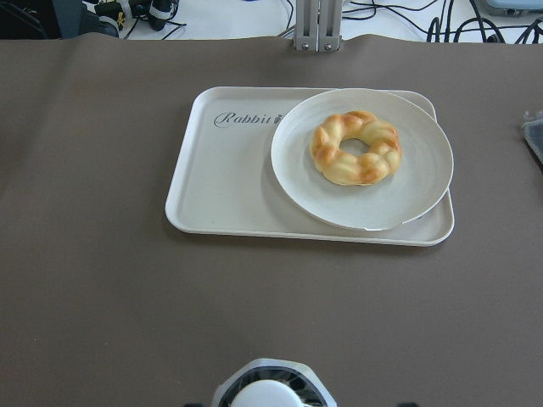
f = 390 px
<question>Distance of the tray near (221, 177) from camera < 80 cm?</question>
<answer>Yes.</answer>
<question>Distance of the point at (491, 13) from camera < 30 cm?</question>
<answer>No.</answer>
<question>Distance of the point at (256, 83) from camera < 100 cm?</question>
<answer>Yes.</answer>
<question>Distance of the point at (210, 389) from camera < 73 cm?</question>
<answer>Yes.</answer>
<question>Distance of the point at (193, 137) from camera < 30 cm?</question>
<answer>No.</answer>
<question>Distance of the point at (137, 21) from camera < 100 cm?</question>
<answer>Yes.</answer>
